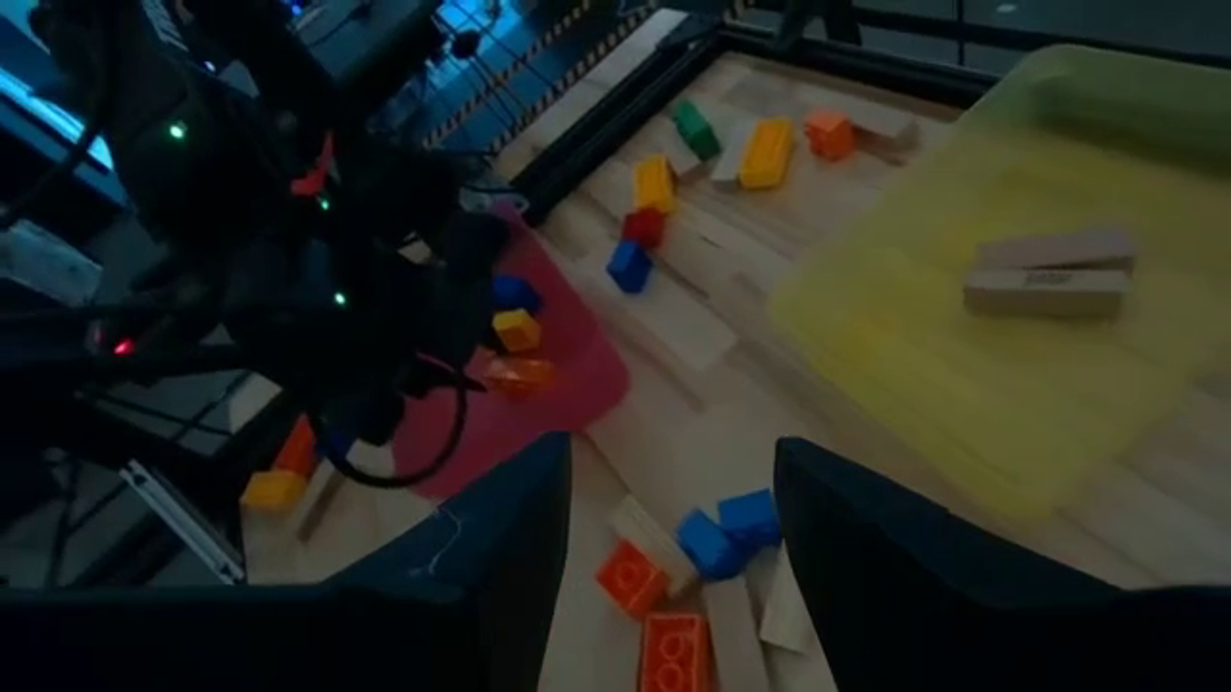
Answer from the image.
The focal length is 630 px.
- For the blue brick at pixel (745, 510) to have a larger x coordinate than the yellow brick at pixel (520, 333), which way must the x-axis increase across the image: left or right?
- Right
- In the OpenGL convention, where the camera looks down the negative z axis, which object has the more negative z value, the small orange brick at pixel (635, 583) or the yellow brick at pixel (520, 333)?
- The yellow brick
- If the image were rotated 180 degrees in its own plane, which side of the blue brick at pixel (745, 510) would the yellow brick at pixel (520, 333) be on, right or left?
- Right
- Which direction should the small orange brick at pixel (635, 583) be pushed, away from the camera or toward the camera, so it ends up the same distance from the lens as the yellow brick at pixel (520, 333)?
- Away from the camera
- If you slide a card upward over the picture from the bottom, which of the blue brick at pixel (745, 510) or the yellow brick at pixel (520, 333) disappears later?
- The yellow brick
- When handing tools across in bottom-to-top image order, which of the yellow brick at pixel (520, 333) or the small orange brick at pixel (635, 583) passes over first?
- The small orange brick
